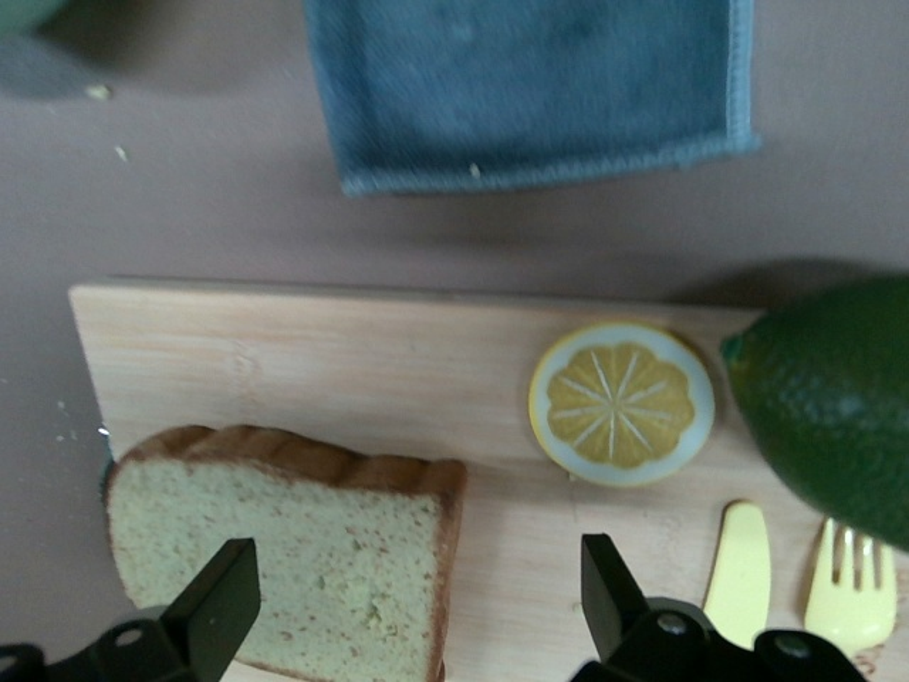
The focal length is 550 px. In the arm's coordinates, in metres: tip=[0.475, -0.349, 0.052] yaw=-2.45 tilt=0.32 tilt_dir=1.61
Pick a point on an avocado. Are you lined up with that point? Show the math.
Avocado: at (837, 405)
Where the gripper would land: (440, 490)
Offset right in the picture ≈ 0.094 m
Offset up in the picture ≈ 0.061 m
Picture right, in the arm's axes = (cos(yaw), sin(yaw)) = (cos(-2.45), sin(-2.45)) = (-0.770, -0.638)
Picture up, in the arm's axes = (-sin(yaw), cos(yaw)) = (0.638, -0.770)
Move = offset right × picture right + offset up × picture up = 0.094 × (-0.770, -0.638) + 0.061 × (0.638, -0.770) = (-0.033, -0.107) m
New position = tip + move = (0.475, -0.349) + (-0.033, -0.107) = (0.442, -0.456) m
Length of the move = √((-0.033)² + (-0.107)²) = 0.112 m
Lined up (within 0.02 m)? 0.112 ≥ 0.02, so no
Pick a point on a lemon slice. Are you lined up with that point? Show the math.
Lemon slice: at (619, 404)
Where the gripper would land: (440, 490)
Offset right in the picture ≈ 0.057 m
Offset up in the picture ≈ 0.032 m
Picture right, in the arm's axes = (cos(yaw), sin(yaw)) = (cos(-2.45), sin(-2.45)) = (-0.770, -0.638)
Picture up, in the arm's axes = (-sin(yaw), cos(yaw)) = (0.638, -0.770)
Move = offset right × picture right + offset up × picture up = 0.057 × (-0.770, -0.638) + 0.032 × (0.638, -0.770) = (-0.023, -0.061) m
New position = tip + move = (0.475, -0.349) + (-0.023, -0.061) = (0.452, -0.410) m
Length of the move = √((-0.023)² + (-0.061)²) = 0.065 m
Lined up (within 0.02 m)? 0.065 ≥ 0.02, so no
